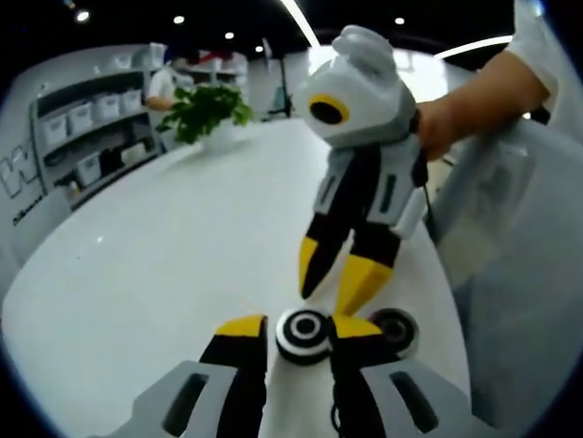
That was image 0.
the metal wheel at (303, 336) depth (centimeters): 11.6
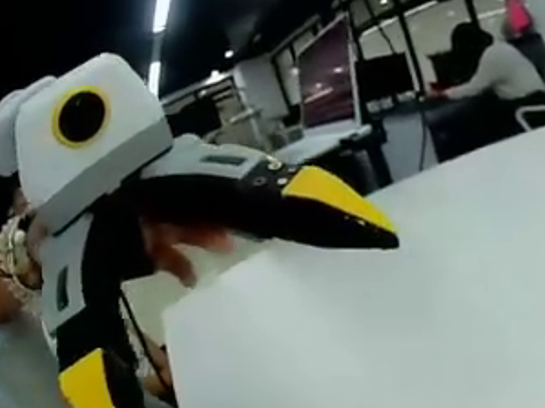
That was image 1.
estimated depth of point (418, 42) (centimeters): 372.1
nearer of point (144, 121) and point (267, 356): point (144, 121)
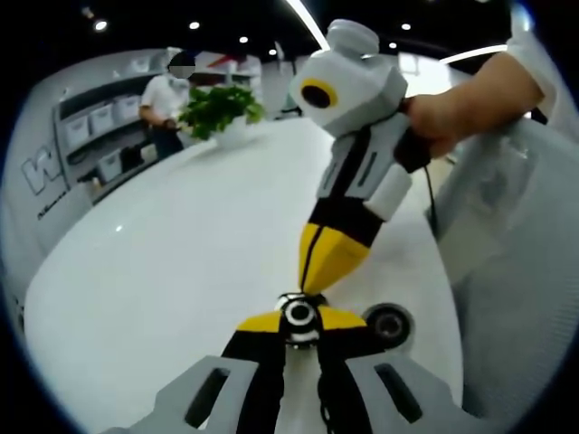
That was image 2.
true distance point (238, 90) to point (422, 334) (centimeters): 83.6
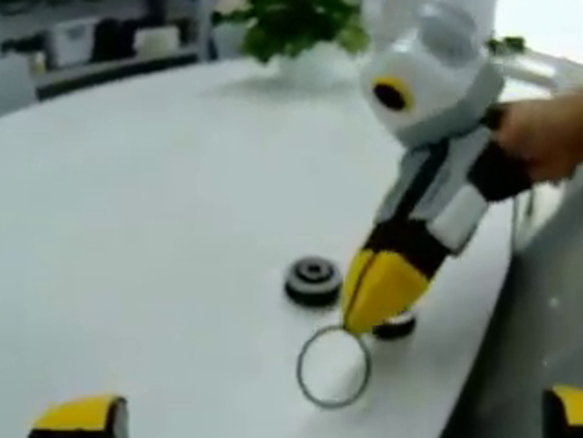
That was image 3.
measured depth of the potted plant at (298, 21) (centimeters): 82.6
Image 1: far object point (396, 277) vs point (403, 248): point (403, 248)
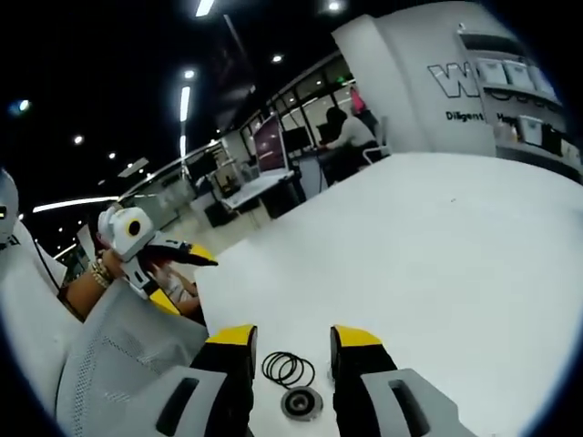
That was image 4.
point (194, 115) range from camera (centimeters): 321.6
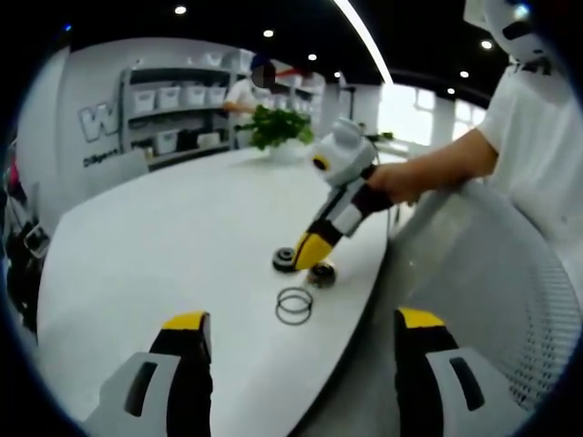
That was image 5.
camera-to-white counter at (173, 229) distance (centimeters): 36.5
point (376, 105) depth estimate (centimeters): 405.7
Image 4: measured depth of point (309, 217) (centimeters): 56.7
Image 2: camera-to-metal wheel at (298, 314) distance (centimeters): 12.6
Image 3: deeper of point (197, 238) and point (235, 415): point (197, 238)
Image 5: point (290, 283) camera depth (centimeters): 26.2
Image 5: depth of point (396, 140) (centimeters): 414.1
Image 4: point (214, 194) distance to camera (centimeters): 346.4
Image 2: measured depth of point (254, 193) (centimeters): 33.1
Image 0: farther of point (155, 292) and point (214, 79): point (214, 79)
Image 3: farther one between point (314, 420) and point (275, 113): point (275, 113)
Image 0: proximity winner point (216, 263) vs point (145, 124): point (216, 263)
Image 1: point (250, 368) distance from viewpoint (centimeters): 32.6
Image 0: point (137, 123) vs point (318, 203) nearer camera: point (318, 203)
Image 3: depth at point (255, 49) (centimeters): 90.3
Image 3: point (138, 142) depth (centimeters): 59.1
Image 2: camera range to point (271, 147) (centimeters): 62.9
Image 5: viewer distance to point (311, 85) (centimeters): 352.6
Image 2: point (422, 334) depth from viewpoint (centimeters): 10.5
